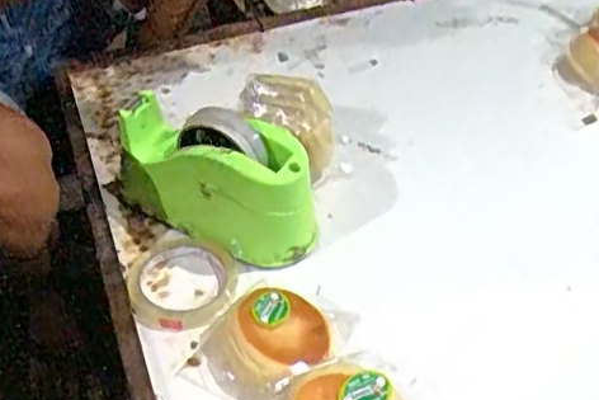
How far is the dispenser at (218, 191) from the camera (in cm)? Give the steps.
Edges: (121, 147), (315, 212)
Real size ≈ 19.5 cm
Size in the image = √((315 − 121)² + (212 − 147)²) = 205 px
Focal length ≈ 710 px
Distance = focal length × real size / size in the image = 710 × 19.5 / 205 = 67.5 cm
